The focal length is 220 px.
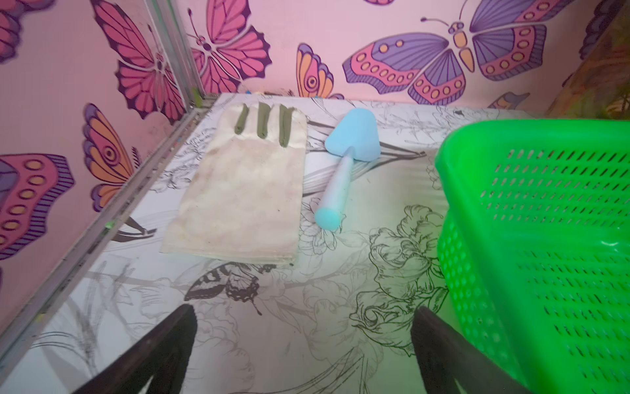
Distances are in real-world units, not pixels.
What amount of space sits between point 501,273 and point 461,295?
2.90 inches

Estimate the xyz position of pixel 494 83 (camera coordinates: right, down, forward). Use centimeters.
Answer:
(32.2, -17.3, 37.3)

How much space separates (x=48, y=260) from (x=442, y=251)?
0.408 metres

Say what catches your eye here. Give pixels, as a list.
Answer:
- green mesh basket (545, 238)

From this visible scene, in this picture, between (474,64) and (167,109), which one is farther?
(167,109)

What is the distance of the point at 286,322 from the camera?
0.557 feet

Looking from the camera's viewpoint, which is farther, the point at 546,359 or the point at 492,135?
the point at 492,135

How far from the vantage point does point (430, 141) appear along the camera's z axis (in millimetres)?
311

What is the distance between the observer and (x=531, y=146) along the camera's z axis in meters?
0.176

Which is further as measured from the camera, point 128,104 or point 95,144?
point 128,104

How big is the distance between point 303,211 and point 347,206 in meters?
0.047

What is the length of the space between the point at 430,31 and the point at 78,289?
51.8 centimetres

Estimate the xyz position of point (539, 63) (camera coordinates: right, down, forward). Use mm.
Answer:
(372, -191, 348)

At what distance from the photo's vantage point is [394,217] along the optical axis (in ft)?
0.737

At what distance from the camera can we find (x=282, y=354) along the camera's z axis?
15.7cm

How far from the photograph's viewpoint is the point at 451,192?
12.7cm

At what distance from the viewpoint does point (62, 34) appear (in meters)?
0.246

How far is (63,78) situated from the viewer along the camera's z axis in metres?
0.250
